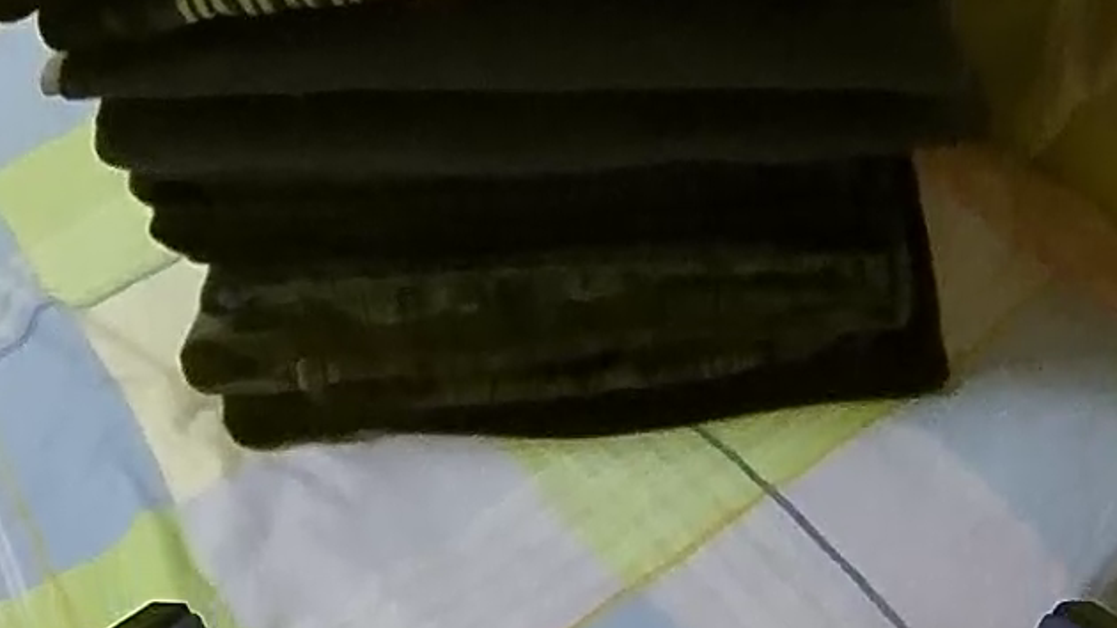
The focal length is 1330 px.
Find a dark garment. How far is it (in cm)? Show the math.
Location: (736, 32)
Edge pixels: (151, 38), (956, 46)
Size in the image = √((956 − 151)² + (46 − 38)²) = 805 px
Physical size ≈ 28.9 cm
Distance = focal length × physical size ÷ size in the image = 1330 × 28.9 ÷ 805 = 47.7 cm
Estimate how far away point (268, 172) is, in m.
0.504
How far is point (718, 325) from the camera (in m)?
0.549
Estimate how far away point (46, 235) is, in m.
0.721
